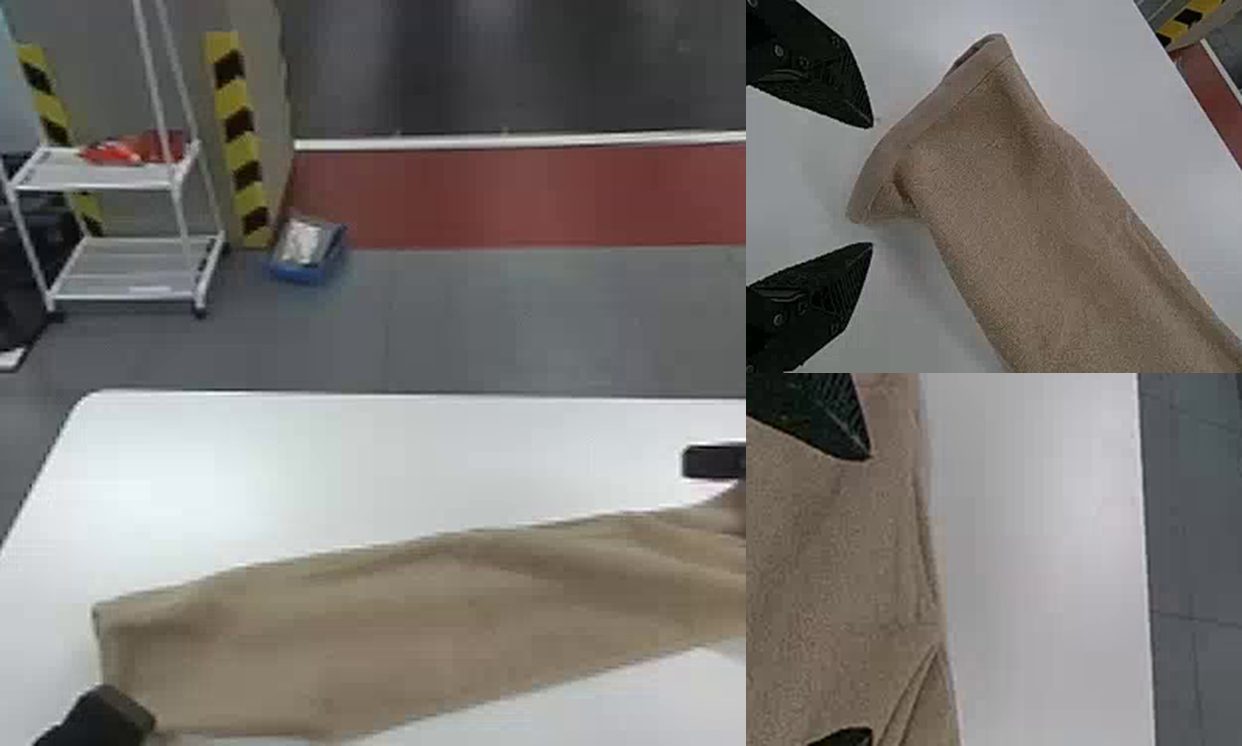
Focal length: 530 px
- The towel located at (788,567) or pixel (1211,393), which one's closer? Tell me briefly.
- It looks like the towel located at (788,567) is nearer.
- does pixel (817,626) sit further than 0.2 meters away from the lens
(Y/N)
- Y
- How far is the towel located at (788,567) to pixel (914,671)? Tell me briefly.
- Approximately 0.107 meters.
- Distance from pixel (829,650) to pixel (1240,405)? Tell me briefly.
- About 2.160 meters.
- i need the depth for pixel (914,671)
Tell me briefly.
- Pixel (914,671) sits about 0.359 meters away.
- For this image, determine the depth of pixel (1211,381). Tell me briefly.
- I'd estimate 2.034 meters.
